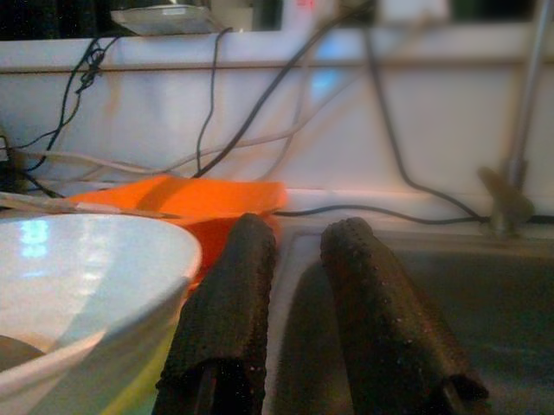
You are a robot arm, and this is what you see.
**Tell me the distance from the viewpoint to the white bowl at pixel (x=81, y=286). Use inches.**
about 7.0 inches

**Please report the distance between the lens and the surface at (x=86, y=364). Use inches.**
about 3.7 inches

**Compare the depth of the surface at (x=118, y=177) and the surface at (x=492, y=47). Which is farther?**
the surface at (x=118, y=177)

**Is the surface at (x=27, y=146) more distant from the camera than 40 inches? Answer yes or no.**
no

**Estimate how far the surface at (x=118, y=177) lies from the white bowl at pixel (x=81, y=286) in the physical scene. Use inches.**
about 14.5 inches

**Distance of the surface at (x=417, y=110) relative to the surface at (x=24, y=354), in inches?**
about 17.3 inches

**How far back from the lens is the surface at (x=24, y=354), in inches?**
about 6.0 inches

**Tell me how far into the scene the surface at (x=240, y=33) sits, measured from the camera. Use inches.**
about 17.1 inches

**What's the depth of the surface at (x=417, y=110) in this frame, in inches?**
about 17.0 inches

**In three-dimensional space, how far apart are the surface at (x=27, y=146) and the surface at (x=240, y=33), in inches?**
about 14.7 inches

